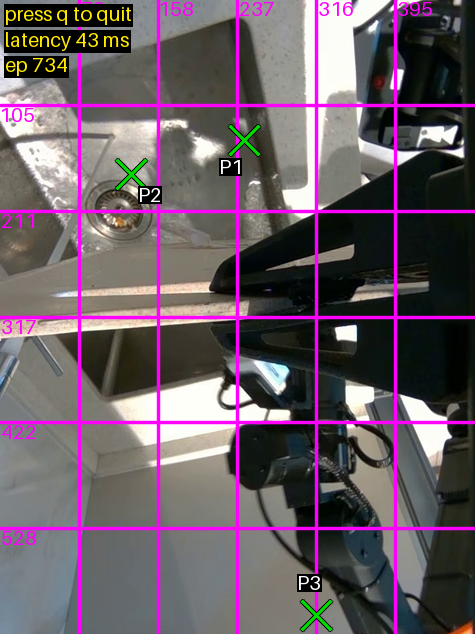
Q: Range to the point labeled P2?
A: Roughly 78.5 cm
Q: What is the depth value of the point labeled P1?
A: Roughly 71.9 cm
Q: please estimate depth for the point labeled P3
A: Roughly 67.5 cm
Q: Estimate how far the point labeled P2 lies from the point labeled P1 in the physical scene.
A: Roughly 21.6 cm
